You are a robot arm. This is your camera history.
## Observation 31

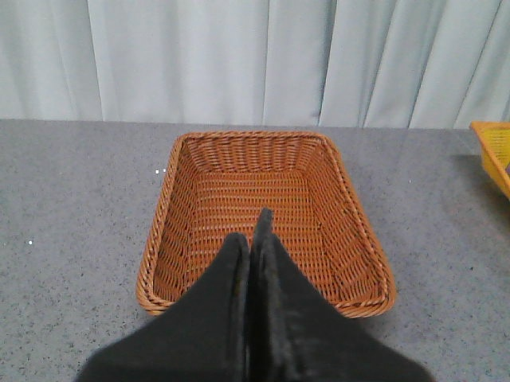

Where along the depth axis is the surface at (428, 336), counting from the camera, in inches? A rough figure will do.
16 in
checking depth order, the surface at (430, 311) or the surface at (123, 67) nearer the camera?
the surface at (430, 311)
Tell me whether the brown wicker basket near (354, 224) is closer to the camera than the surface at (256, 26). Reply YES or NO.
YES
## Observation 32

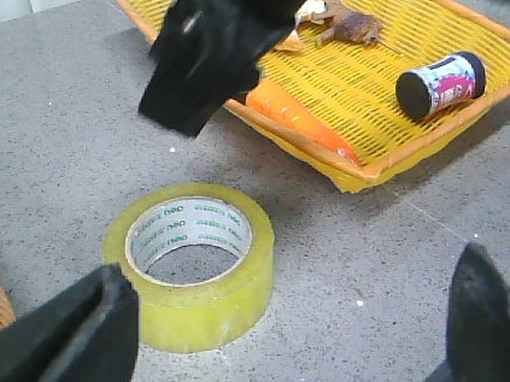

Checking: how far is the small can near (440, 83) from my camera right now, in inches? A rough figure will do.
21 in
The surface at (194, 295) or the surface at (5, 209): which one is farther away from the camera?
the surface at (5, 209)
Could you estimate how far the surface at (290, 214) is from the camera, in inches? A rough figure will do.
19 in
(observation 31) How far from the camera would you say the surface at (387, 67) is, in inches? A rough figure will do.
29 in
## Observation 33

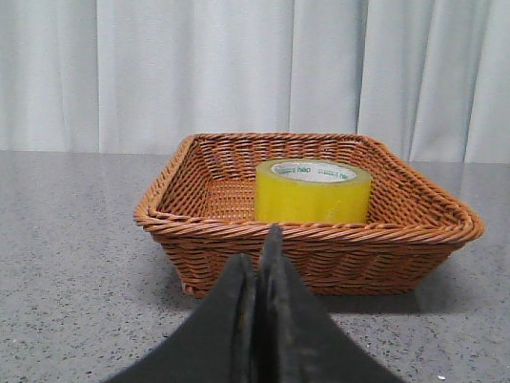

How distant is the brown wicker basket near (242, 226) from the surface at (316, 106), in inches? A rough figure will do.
20 in
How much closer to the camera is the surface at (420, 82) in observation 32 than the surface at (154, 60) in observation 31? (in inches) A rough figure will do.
7 in
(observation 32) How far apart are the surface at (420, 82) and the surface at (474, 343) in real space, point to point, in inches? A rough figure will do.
18 in
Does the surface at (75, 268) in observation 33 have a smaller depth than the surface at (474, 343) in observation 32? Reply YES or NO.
NO
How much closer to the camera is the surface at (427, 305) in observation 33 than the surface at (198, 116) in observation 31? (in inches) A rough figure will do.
17 in
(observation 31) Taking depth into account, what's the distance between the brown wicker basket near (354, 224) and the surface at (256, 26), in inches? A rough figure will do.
16 in
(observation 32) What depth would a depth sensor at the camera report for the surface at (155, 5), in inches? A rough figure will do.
25 in
